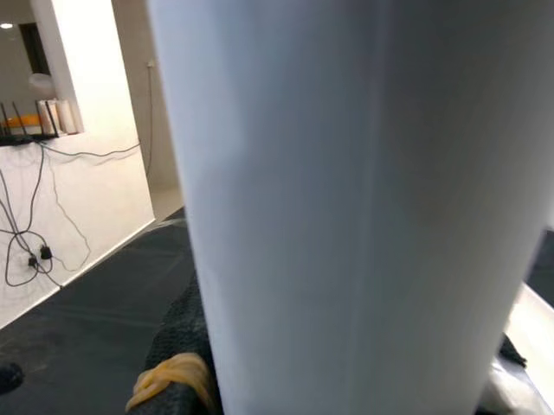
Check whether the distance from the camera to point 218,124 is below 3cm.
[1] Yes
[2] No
[2]
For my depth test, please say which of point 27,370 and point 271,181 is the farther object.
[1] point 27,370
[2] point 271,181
[1]
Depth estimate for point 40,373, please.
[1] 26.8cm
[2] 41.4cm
[2]
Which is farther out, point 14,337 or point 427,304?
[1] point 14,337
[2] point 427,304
[1]
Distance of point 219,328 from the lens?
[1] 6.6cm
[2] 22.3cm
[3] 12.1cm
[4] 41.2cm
[1]
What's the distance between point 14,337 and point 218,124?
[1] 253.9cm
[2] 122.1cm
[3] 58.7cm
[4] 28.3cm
[3]
